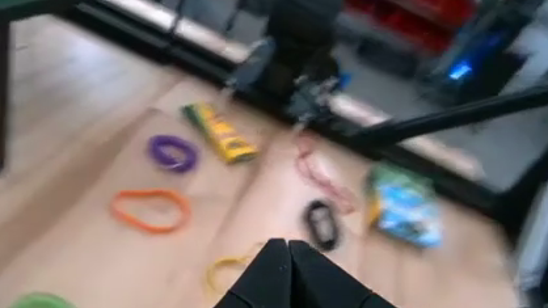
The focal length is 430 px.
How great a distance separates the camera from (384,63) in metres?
3.869

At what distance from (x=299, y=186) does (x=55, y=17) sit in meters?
0.411

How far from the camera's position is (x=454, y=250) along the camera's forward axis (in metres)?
0.496

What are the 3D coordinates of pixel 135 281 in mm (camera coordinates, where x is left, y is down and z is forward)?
(100, 92, 295)

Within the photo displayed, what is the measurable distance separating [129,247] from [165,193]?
0.073 m

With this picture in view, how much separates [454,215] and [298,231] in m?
0.263

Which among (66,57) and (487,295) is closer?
(487,295)

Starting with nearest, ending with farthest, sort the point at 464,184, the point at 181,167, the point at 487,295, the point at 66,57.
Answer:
the point at 181,167 < the point at 487,295 < the point at 66,57 < the point at 464,184

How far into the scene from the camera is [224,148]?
18.08 inches

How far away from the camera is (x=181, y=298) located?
300 mm

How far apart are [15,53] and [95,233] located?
0.921 feet

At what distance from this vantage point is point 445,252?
489 mm

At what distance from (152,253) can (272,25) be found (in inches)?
13.24

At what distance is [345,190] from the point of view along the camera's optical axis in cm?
50.7

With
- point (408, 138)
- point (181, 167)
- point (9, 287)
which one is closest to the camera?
point (9, 287)

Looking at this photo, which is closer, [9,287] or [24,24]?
[9,287]

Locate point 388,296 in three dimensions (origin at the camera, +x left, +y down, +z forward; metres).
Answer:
(-0.106, 0.132, 0.389)

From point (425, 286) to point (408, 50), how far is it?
3780mm

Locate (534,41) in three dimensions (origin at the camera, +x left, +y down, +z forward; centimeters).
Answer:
(-207.4, -89.3, 357.6)

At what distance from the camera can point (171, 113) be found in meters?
0.496

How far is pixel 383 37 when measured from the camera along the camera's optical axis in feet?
12.799

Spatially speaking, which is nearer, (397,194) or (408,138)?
(397,194)

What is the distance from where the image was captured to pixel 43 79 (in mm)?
453
